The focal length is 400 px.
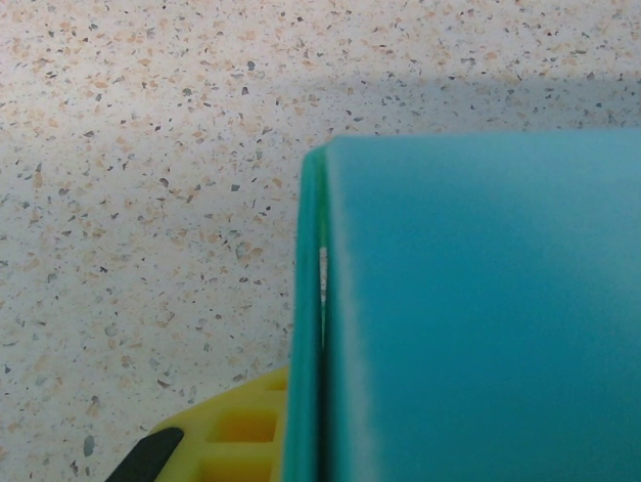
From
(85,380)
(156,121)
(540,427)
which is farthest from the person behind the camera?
(156,121)

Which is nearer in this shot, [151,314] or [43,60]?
[151,314]

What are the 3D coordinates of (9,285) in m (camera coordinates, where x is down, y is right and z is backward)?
(0.015, -0.104, -0.131)

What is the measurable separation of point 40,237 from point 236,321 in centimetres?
7.5

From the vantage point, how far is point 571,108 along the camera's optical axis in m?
0.151

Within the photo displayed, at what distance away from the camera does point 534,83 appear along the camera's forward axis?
0.154 meters

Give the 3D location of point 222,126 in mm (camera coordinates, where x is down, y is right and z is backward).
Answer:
(-43, -37, -148)

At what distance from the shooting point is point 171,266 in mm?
133

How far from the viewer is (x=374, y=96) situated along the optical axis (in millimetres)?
152

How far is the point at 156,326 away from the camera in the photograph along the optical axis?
127mm

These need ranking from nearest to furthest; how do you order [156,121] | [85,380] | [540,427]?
[540,427] < [85,380] < [156,121]

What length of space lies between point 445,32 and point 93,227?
15.5 cm

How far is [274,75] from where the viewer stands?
0.155 metres

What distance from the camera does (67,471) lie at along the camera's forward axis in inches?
4.55

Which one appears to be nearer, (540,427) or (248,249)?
(540,427)

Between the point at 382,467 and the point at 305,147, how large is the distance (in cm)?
11.3

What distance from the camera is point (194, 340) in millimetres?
126

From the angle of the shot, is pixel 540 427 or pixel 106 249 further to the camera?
pixel 106 249

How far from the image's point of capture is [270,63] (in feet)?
0.513

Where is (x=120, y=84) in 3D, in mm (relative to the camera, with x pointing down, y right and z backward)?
(-61, -78, -154)

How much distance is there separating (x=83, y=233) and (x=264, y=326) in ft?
0.233

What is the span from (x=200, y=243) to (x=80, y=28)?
0.355 ft

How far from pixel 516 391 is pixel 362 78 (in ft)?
0.427
